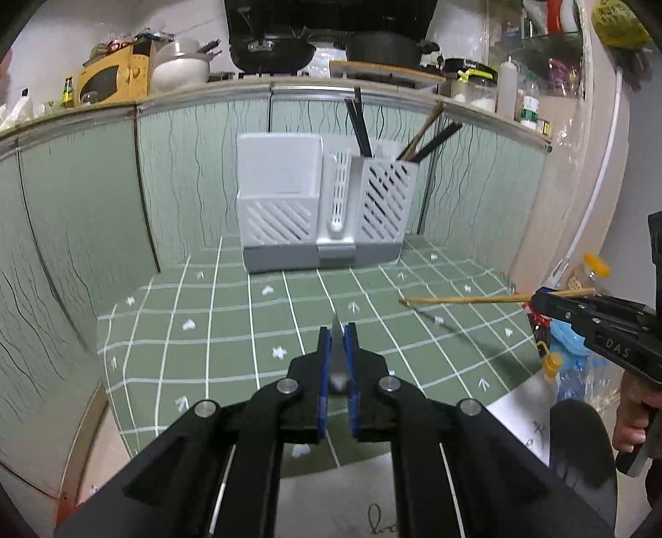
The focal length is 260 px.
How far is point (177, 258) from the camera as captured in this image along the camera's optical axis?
81.4cm

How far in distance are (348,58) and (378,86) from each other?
37.0cm

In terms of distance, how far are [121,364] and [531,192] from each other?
3.517ft

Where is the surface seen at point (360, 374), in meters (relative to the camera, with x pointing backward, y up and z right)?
(-0.085, -0.036, 0.010)

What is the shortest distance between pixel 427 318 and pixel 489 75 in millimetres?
1031

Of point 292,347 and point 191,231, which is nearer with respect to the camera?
point 292,347

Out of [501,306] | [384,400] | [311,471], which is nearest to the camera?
[384,400]

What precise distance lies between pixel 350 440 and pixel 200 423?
0.522 ft

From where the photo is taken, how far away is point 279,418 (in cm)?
6.7

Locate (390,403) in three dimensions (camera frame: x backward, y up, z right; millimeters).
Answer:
(-71, -41, 18)

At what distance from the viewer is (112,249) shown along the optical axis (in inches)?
22.26

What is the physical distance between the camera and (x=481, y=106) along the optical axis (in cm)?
57.7

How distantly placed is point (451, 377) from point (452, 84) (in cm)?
89.7

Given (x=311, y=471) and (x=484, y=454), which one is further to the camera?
(x=311, y=471)

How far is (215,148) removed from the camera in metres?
0.623

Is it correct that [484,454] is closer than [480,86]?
Yes

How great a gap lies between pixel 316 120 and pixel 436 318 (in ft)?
1.836

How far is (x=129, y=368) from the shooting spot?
0.632ft

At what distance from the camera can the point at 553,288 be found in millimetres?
621

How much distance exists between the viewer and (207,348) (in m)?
0.237

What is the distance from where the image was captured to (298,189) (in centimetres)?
32.3

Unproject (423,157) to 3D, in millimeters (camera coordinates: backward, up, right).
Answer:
(-311, 148, 122)

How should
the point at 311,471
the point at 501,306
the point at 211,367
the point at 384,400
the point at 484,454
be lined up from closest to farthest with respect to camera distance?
the point at 484,454 → the point at 384,400 → the point at 311,471 → the point at 211,367 → the point at 501,306
